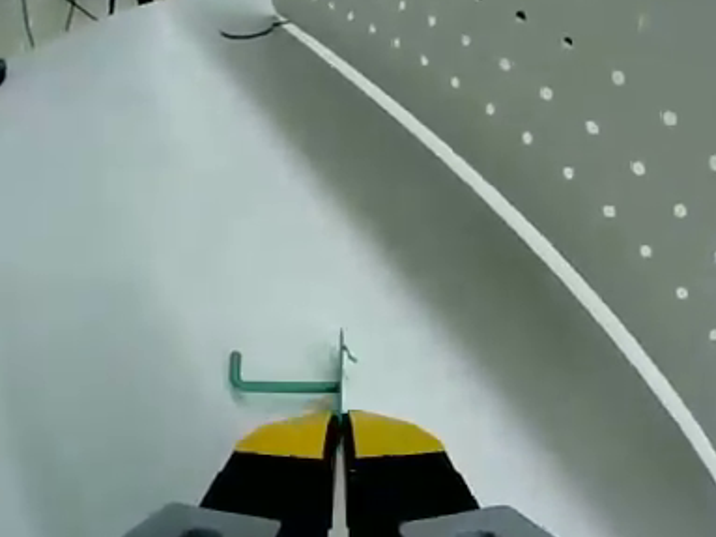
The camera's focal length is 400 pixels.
### What's the depth to the plate at (634, 49)?
1) 56 centimetres
2) 10 centimetres
3) 18 centimetres
4) 31 centimetres
2)

### How far is the white table at (71, 251) from where the picture was taken?
1) 8 centimetres
2) 17 centimetres
3) 11 centimetres
2)

### Tell me if the small green hook at (290, 386) is beyond 22 centimetres from the camera.
1) No
2) Yes
1)

### Compute the depth difference, the spot at (184, 49) minus the spot at (423, 210).
1) 2 centimetres
2) 18 centimetres
3) 9 centimetres
4) 4 centimetres
3)

### farther from camera: the spot at (232, 313) than the spot at (197, 25)?
1) No
2) Yes
1)

